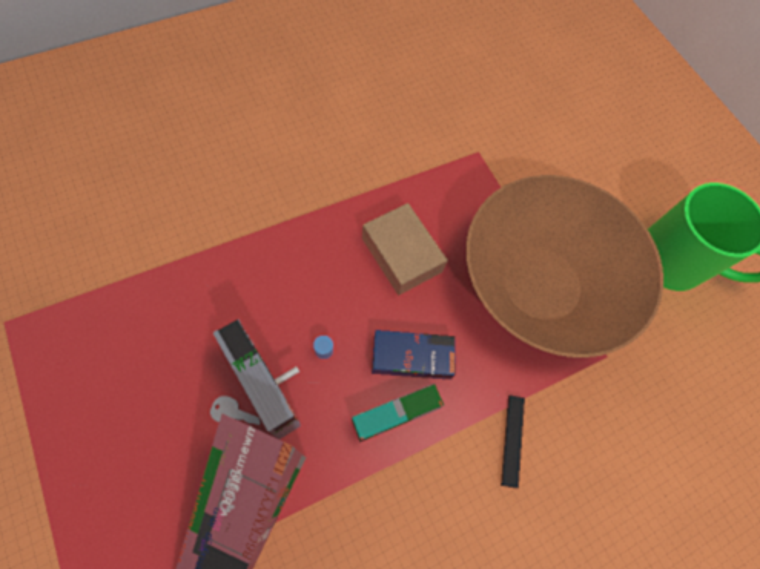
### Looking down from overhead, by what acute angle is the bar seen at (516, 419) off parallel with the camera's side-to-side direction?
80 degrees.

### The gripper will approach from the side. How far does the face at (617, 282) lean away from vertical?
43 degrees.

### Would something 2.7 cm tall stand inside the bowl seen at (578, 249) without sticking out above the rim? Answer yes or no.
Yes.

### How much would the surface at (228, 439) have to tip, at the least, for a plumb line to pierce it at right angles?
42 degrees.

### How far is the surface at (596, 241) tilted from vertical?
44 degrees.

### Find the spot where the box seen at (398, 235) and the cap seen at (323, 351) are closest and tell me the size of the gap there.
7.7 cm.

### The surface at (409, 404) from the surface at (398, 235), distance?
15.1 cm.

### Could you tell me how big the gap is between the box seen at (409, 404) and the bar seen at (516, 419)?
5.8 cm.

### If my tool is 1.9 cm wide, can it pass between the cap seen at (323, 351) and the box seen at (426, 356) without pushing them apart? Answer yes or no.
Yes.

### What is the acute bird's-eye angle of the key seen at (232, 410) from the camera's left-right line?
20 degrees.

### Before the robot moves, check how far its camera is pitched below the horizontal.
67 degrees.

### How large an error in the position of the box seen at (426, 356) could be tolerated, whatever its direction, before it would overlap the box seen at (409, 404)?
0.9 cm.

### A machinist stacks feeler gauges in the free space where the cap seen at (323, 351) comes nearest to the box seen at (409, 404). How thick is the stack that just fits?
5.7 cm.

